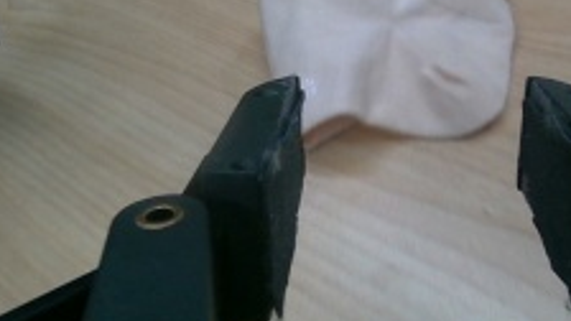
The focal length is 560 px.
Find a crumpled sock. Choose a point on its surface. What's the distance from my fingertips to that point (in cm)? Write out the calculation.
Where the fingertips would meet: pixel (412, 133), depth ≈ 11.2 cm
Crumpled sock: pixel (391, 42), depth ≈ 21.2 cm
Forward = object depth − fingertip depth = 21.2 − 11.2 = 10.0 cm
Right of the fingertips ≈ 0.0 cm
Down from the fingertips ≈ -2.8 cm
Distance = √(forward² + right² + down²) = √(10.0² + 0.0² + (-2.8)²) = 10.4 cm
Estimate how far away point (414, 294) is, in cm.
16.8
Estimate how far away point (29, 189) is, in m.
0.238
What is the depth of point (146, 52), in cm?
28.2
